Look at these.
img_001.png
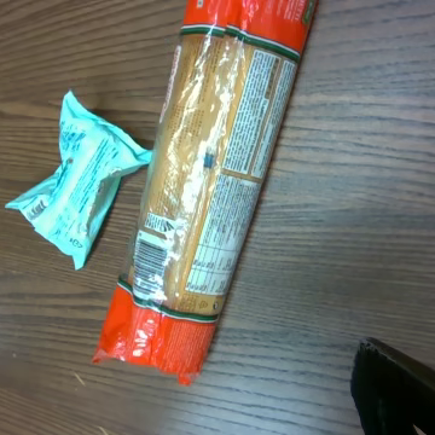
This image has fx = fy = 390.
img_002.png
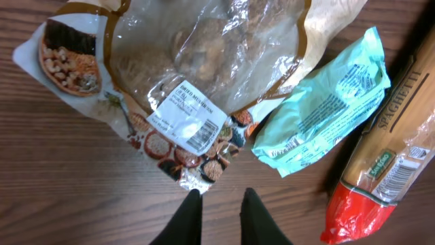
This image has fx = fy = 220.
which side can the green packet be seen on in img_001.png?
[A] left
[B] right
[A] left
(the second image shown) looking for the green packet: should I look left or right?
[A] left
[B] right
[B] right
